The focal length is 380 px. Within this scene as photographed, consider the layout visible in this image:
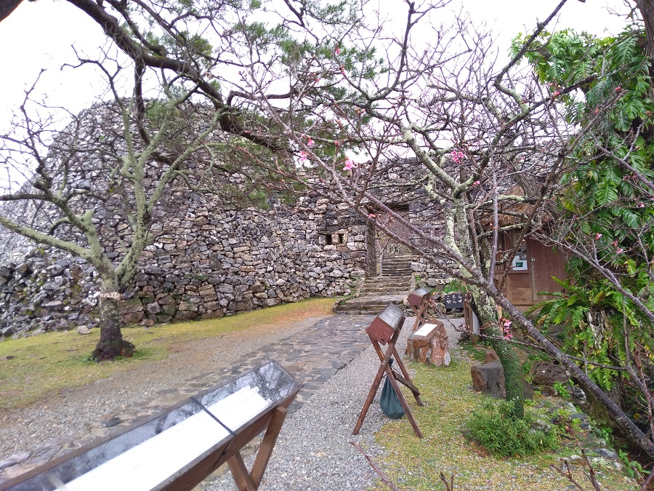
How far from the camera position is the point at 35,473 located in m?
0.82

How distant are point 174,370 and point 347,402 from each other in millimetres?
2631

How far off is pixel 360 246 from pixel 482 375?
8730 millimetres

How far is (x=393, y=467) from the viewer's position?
8.59ft

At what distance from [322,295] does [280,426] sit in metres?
10.9

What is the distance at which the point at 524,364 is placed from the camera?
4746 mm

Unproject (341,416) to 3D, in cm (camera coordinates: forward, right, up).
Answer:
(351, 13, -156)

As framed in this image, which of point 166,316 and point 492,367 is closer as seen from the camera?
point 492,367

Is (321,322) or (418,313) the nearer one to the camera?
(418,313)

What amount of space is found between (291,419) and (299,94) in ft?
8.96

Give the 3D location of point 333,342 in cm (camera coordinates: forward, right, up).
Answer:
(652, 12, -165)

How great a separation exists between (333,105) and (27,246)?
10961mm

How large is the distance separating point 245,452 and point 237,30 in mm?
4555

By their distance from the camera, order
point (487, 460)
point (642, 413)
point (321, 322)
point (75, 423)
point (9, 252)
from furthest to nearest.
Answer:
point (9, 252) > point (321, 322) > point (642, 413) > point (75, 423) > point (487, 460)

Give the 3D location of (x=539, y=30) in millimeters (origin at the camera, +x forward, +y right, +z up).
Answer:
(3068, 1694, 1709)

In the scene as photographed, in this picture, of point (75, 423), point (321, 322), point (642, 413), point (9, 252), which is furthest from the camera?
point (9, 252)

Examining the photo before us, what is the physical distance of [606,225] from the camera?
422cm

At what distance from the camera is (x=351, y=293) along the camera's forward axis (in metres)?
11.6

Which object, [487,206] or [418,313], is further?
[418,313]

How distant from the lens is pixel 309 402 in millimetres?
3873

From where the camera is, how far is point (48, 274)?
9281mm

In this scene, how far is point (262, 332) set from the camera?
7688 mm

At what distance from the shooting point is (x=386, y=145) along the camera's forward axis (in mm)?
2350
